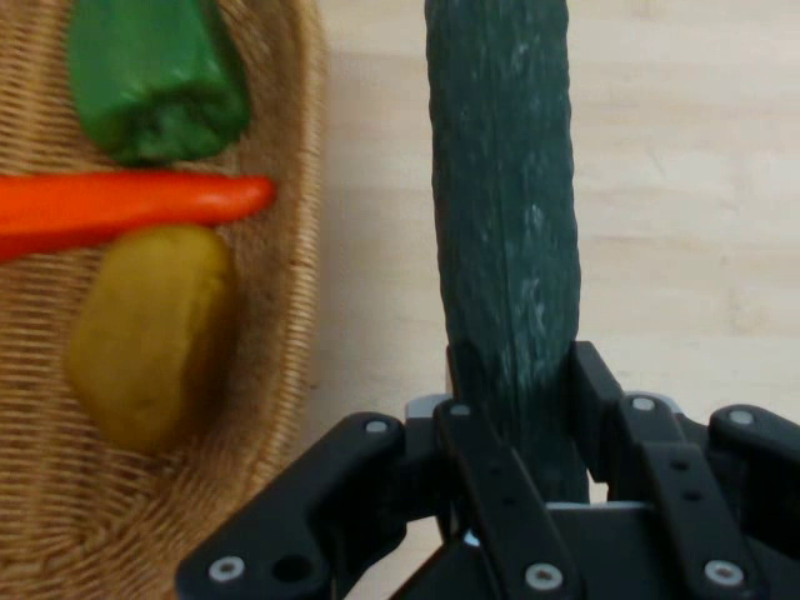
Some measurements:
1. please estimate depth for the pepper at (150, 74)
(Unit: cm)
The pepper at (150, 74) sits about 30.0 cm away.
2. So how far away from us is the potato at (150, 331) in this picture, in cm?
Roughly 28.3 cm.
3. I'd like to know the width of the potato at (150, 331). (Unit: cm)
It's about 5.9 cm across.
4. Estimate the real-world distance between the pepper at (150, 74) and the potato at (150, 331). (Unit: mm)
It comes to 102 mm.
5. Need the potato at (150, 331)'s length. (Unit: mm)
I'd say 90 mm.
